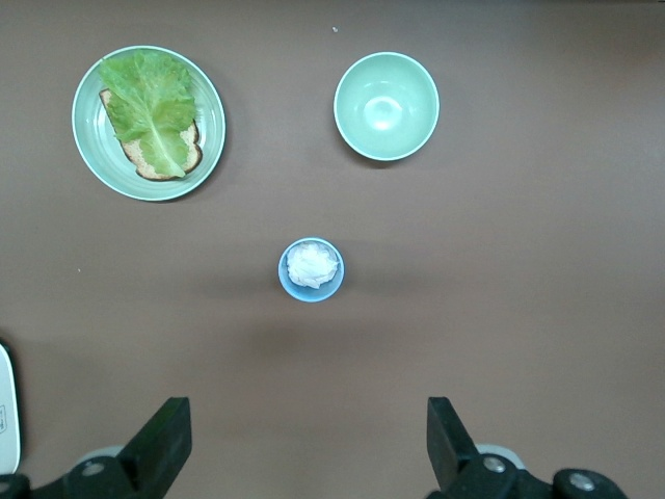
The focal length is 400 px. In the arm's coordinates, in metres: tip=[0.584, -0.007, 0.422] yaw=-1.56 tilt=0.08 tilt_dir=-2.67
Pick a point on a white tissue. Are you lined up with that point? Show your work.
White tissue: pixel (313, 262)
Going straight down, the gripper lands at: (317, 257)
Offset right in the picture ≈ -0.005 m
Offset up in the picture ≈ -0.007 m
Picture right, in the arm's axes = (cos(yaw), sin(yaw)) = (cos(-1.56), sin(-1.56)) = (0.011, -1.000)
Picture up, in the arm's axes = (-sin(yaw), cos(yaw)) = (1.000, 0.011)
Move = offset right × picture right + offset up × picture up = -0.005 × (0.011, -1.000) + (-0.007) × (1.000, 0.011) = (-0.007, 0.005) m
New position = tip + move = (0.584, -0.007) + (-0.007, 0.005) = (0.577, -0.002) m
Length of the move = √((-0.007)² + 0.005²) = 0.009 m
Lined up (within 0.02 m)? 0.009 < 0.02, so yes
